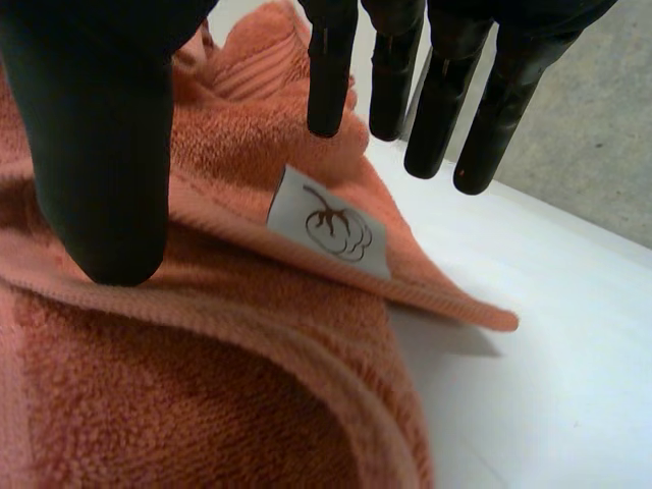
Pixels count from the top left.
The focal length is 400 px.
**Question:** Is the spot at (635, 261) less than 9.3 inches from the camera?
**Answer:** nope

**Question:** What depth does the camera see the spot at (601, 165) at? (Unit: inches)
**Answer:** 21.8

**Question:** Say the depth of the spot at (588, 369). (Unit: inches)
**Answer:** 8.9

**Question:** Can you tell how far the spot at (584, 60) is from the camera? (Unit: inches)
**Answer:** 22.4

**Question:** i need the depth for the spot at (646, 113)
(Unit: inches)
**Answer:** 20.2

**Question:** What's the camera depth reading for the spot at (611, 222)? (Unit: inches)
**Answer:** 21.3

